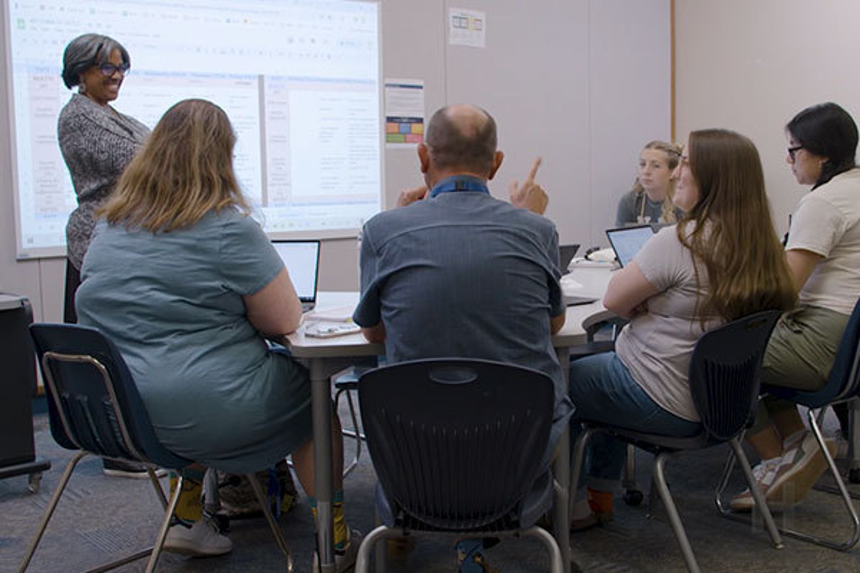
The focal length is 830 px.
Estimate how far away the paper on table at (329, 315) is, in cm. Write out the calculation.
Edge pixels: (304, 314), (353, 314)
True size ~ 13.7 cm
Size in pixels = 353 - 304 = 49 px
Depth = focal length * true size / size in pixels = 830 * 13.7 / 49 = 232.1 cm
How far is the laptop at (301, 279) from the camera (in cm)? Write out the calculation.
Edge pixels: (304, 240), (304, 310)
True size ~ 22.3 cm
Size in pixels = 310 - 240 = 70 px
Depth = focal length * true size / size in pixels = 830 * 22.3 / 70 = 264.4 cm
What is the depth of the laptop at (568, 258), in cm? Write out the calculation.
Edge pixels: (566, 244), (566, 274)
True size ~ 11.4 cm
Size in pixels = 274 - 244 = 30 px
Depth = focal length * true size / size in pixels = 830 * 11.4 / 30 = 315.4 cm
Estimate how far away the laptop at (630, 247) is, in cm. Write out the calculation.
Edge pixels: (605, 232), (655, 232)
True size ~ 19.0 cm
Size in pixels = 655 - 605 = 50 px
Depth = focal length * true size / size in pixels = 830 * 19.0 / 50 = 315.4 cm
